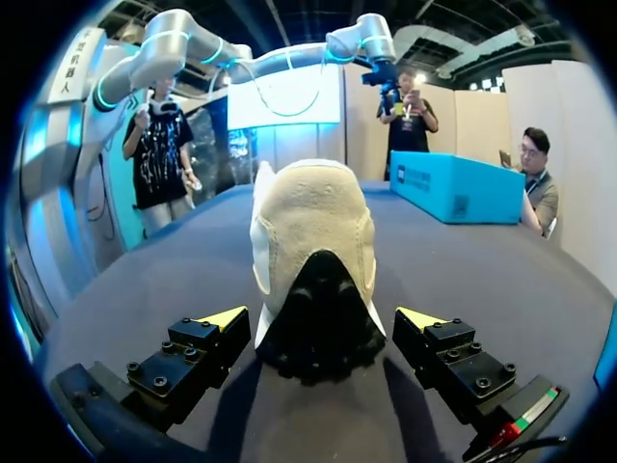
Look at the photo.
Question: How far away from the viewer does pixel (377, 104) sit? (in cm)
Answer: 167.9 cm.

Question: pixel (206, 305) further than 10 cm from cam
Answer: Yep.

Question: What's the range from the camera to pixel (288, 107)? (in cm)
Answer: 154.3 cm.

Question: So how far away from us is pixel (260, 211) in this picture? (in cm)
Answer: 9.4 cm.

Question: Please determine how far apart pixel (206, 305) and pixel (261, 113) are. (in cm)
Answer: 188.4 cm.

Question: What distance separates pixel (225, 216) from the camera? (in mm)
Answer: 438 mm.

